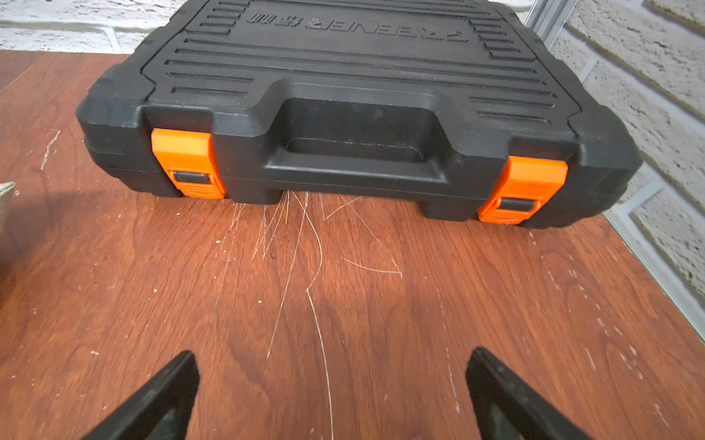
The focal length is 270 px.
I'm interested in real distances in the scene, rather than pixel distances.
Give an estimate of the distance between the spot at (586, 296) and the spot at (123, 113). 32 cm.
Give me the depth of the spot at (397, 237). 21 cm.
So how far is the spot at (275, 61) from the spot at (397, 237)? 15 cm.
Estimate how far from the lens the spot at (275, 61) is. 19 cm.
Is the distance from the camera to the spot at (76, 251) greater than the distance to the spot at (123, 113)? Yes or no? Yes.
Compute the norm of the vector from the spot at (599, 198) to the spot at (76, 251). 35 cm.
